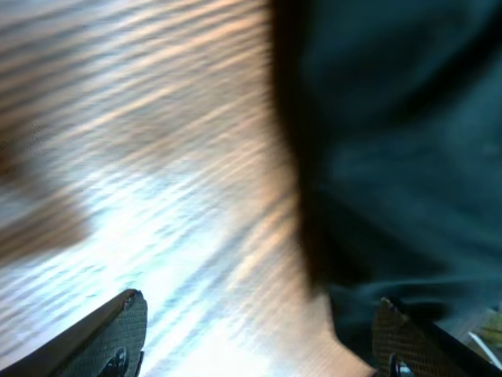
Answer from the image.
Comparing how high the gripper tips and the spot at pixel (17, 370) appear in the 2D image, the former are higher.
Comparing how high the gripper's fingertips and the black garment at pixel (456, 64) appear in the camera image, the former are lower.
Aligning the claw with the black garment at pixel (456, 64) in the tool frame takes 3 inches to the right and 2 inches up.
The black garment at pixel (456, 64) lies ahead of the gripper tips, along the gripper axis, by 2 inches.
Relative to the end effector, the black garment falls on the right.
